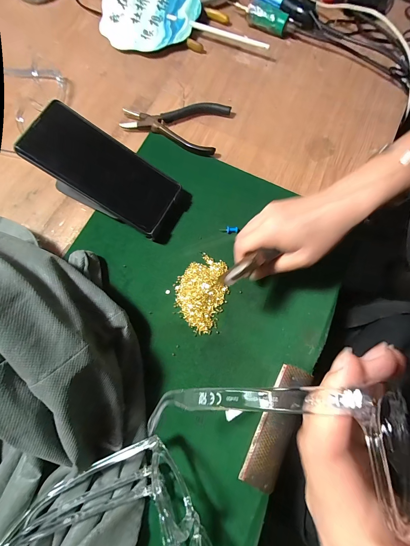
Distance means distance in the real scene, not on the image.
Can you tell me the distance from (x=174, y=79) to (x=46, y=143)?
0.744 ft

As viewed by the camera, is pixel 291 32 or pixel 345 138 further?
pixel 291 32

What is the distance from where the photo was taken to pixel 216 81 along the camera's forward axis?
0.385 meters

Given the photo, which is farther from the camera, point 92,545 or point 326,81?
point 326,81

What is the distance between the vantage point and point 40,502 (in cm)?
21.5

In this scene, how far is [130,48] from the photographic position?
40.0 cm

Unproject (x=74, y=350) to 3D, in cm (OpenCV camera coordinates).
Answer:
(-9.9, 5.9, 19.5)

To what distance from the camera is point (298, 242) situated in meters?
0.222

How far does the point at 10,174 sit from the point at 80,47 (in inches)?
9.28

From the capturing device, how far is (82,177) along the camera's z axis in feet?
0.929

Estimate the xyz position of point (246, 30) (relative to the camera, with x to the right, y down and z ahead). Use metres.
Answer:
(0.066, -0.391, 0.414)

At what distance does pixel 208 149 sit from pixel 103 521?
0.405m

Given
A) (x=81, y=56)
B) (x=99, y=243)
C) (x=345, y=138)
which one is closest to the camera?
(x=99, y=243)

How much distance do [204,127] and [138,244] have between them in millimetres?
195

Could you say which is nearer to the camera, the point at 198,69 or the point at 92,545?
the point at 92,545

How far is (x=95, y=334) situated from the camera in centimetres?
24.3

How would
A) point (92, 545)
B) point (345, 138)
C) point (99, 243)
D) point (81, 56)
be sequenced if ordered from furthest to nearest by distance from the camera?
point (81, 56)
point (345, 138)
point (99, 243)
point (92, 545)

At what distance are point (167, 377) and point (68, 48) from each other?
0.511m

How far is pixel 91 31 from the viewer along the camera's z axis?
16.15 inches

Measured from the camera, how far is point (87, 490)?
229mm

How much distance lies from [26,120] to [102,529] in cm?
44.2

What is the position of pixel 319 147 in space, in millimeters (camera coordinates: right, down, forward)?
(156, -172, 351)

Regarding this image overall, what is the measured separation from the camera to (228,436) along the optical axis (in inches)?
10.49
